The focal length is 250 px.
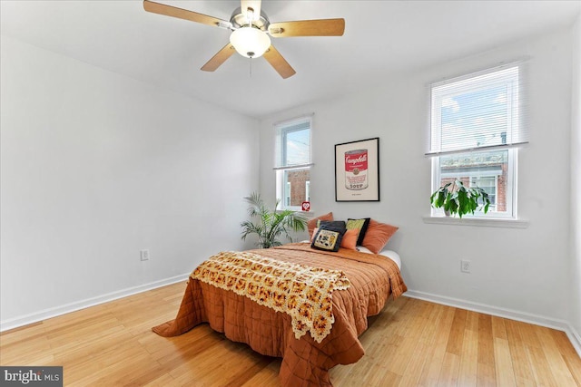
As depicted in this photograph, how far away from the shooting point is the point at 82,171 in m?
2.65

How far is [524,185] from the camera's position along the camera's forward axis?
7.63 ft

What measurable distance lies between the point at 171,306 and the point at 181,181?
1599mm

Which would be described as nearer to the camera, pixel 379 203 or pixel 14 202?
pixel 14 202

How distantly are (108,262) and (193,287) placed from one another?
1331 millimetres

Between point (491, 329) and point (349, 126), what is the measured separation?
102 inches

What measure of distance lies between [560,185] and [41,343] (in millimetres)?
4450

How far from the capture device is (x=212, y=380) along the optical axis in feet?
5.23

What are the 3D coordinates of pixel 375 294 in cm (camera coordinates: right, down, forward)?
(69, 82, 207)

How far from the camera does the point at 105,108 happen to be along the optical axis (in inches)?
111

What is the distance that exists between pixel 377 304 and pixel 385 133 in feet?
6.61

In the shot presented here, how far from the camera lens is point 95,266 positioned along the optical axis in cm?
274

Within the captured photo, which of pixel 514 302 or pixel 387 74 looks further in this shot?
pixel 387 74

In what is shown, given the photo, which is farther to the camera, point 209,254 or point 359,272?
point 209,254

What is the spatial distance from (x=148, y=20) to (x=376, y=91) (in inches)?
98.9

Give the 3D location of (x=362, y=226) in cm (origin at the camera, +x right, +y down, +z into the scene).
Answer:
(87, 39, 306)

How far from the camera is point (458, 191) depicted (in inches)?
97.7

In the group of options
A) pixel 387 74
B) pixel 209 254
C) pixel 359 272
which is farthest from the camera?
pixel 209 254

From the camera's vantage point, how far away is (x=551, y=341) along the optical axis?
198 cm

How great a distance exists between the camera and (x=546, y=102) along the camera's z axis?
224 cm

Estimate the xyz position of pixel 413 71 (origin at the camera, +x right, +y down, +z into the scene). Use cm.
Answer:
(137, -136, 283)

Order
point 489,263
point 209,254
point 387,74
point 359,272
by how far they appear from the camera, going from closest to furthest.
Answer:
point 359,272 → point 489,263 → point 387,74 → point 209,254

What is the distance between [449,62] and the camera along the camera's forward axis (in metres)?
2.68
